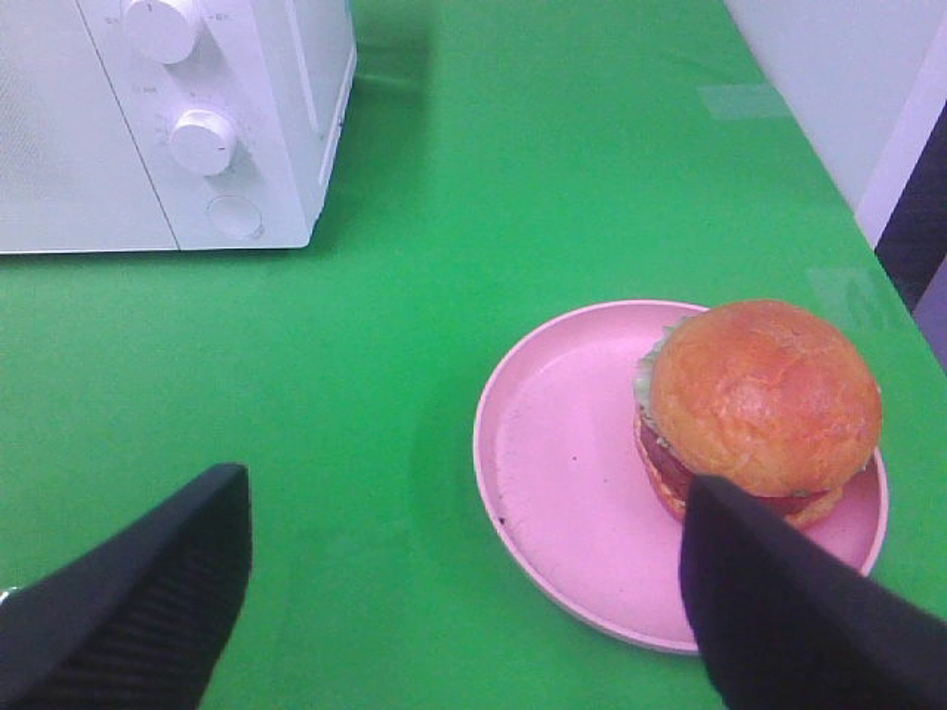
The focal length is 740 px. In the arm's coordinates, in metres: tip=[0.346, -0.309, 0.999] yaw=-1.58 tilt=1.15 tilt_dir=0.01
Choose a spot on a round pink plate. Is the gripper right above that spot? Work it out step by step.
Round pink plate: pixel (570, 474)
Where the gripper would land: below the image
Gap right in the image ≈ 0.049 m
Gap up in the image ≈ 0.158 m
Image right, in the arm's axes = (cos(yaw), sin(yaw)) = (cos(-1.58), sin(-1.58)) = (-0.009, -1.000)
Image up, in the arm's axes = (-sin(yaw), cos(yaw)) = (1.000, -0.009)
Move = gap right × image right + gap up × image up = 0.049 × (-0.009, -1.000) + 0.158 × (1.000, -0.009) = (0.158, -0.050) m
Target = tip + move = (0.346, -0.309) + (0.158, -0.050) = (0.504, -0.359) m
Length of the move = √(0.158² + (-0.050)²) = 0.166 m
Lined up (within 0.02 m)? 0.166 ≥ 0.02, so no
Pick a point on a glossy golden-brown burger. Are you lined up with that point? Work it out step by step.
Glossy golden-brown burger: pixel (758, 404)
Where the gripper would land: below the image
Gap right in the image ≈ 0.117 m
Gap up in the image ≈ 0.130 m
Image right, in the arm's axes = (cos(yaw), sin(yaw)) = (cos(-1.58), sin(-1.58)) = (-0.009, -1.000)
Image up, in the arm's axes = (-sin(yaw), cos(yaw)) = (1.000, -0.009)
Move = gap right × image right + gap up × image up = 0.117 × (-0.009, -1.000) + 0.130 × (1.000, -0.009) = (0.129, -0.118) m
Target = tip + move = (0.346, -0.309) + (0.129, -0.118) = (0.475, -0.427) m
Length of the move = √(0.129² + (-0.118)²) = 0.175 m
Lined up (within 0.02 m)? 0.175 ≥ 0.02, so no
